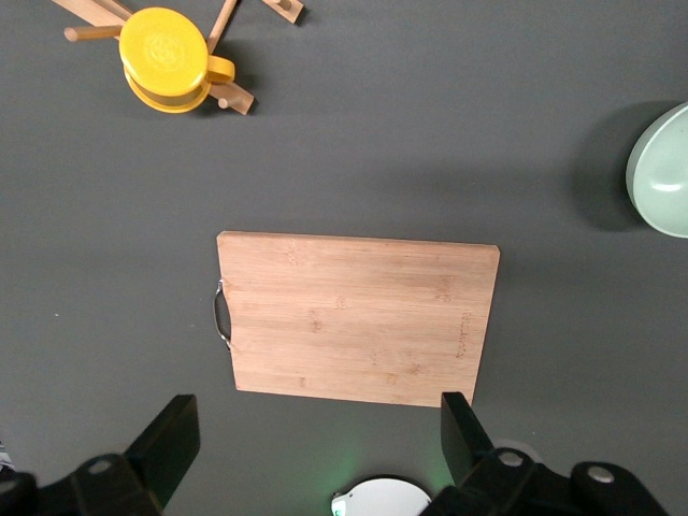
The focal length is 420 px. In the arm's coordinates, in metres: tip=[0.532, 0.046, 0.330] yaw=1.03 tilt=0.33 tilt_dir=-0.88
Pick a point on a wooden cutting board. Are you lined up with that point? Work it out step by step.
Wooden cutting board: pixel (359, 319)
Where the gripper would land: (370, 202)
Error right in the image: about -0.013 m
Error up in the image: about -0.148 m
Image right, in the arm's axes = (cos(yaw), sin(yaw)) = (cos(1.03), sin(1.03)) = (0.515, 0.857)
Image up, in the arm's axes = (-sin(yaw), cos(yaw)) = (-0.857, 0.515)
Move = error right * image right + error up * image up = -0.013 * (0.515, 0.857) + (-0.148) * (-0.857, 0.515) = (0.120, -0.087) m
Goal = tip + move = (0.532, 0.046) + (0.120, -0.087) = (0.652, -0.041) m
Distance to move = sqrt(0.120^2 + (-0.087)^2) = 0.148 m
Lined up (within 0.02 m)? 0.148 >= 0.02, so no
